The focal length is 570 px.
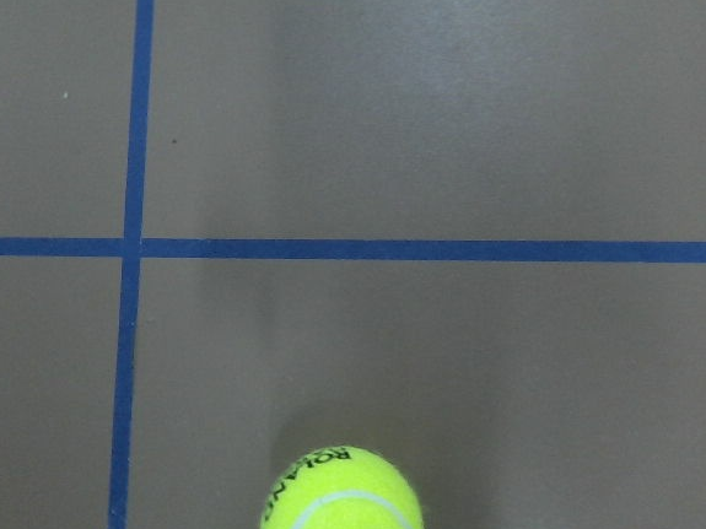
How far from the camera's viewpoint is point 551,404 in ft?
0.893

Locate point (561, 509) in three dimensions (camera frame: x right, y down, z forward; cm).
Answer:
(9.8, 11.6, 26.8)

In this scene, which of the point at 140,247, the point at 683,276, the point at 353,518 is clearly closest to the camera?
the point at 353,518

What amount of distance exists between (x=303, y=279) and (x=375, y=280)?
0.036m

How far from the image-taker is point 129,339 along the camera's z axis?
29.4cm

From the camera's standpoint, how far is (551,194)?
280 millimetres

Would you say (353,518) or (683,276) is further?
(683,276)

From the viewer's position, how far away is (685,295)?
0.271 metres

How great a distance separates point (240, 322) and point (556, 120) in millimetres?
188

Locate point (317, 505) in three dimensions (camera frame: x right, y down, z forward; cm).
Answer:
(-1.4, 9.3, 21.8)

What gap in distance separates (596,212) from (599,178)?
17mm

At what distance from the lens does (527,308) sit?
10.91 inches

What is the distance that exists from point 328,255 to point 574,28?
0.168 metres

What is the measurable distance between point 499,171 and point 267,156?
0.119m

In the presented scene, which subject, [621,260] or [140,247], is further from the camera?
[140,247]

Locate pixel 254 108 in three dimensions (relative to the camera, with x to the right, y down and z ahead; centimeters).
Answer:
(-5.2, -8.2, 29.8)

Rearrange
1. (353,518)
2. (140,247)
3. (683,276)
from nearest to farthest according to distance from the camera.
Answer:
1. (353,518)
2. (683,276)
3. (140,247)

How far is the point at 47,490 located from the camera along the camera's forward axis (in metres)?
0.292

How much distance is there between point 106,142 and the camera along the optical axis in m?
0.305

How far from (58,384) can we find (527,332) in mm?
243

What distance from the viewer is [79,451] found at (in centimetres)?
29.2

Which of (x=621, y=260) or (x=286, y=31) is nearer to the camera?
(x=621, y=260)

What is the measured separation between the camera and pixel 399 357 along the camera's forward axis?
0.281 m
